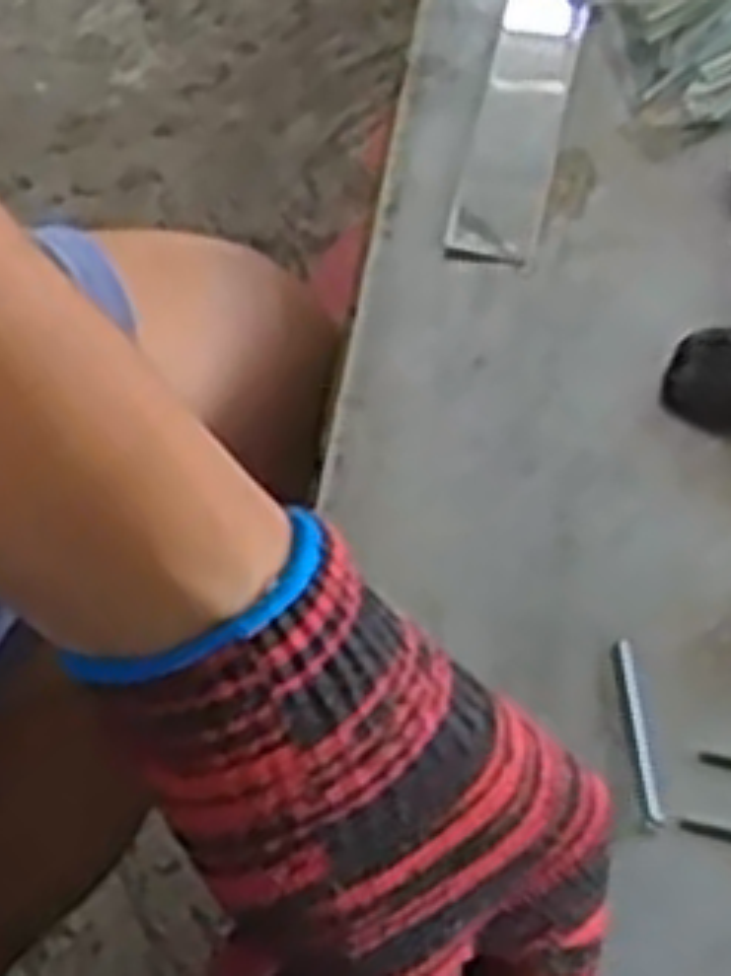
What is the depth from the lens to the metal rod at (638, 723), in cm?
44.8
